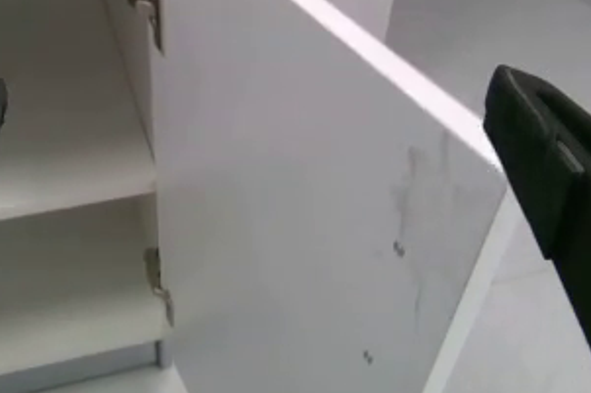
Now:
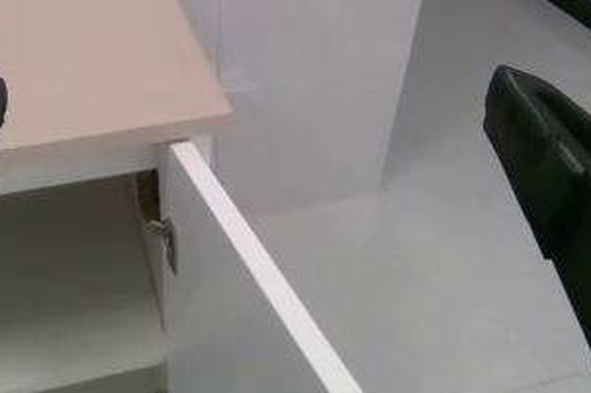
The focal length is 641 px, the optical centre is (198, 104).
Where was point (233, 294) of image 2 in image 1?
[218, 3]
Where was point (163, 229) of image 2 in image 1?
[149, 6]
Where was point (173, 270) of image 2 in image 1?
[159, 50]
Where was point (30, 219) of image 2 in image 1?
[19, 76]
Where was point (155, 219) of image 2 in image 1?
out of view
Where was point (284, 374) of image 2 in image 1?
[267, 44]
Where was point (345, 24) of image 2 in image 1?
out of view
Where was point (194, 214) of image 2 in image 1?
out of view
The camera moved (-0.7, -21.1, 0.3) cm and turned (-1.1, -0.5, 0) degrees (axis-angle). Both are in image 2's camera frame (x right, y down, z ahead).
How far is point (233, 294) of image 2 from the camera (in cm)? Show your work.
Same point in image 1: (218, 3)
Lens distortion: small
With the camera's turn undone = (218, 3) rotated by (1.1, 0.5, 0) degrees = (224, -10)
Disparity in y = -10 - 294 = -304 px
Pixels from centre = -10 - 104 = -114 px
Depth = (focal length * move down - pixels from centre * move ahead) / disparity = (641 * (-21.1) - (-114) * 0.3) / (-304) = (-13525.1 - (-34.2)) / (-304) = -13490.9 / (-304) = 44.4 cm
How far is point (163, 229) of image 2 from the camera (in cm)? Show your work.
Same point in image 1: (149, 6)
Lens distortion: small
With the camera's turn undone = (149, 6) rotated by (1.1, 0.5, 0) degrees = (154, -7)
Disparity in y = -7 - 229 = -236 px
Pixels from centre = -7 - 104 = -111 px
Depth = (focal length * move down - pixels from centre * move ahead) / disparity = (641 * (-21.1) - (-111) * 0.3) / (-236) = (-13525.1 - (-33.3)) / (-236) = -13491.8 / (-236) = 57.2 cm
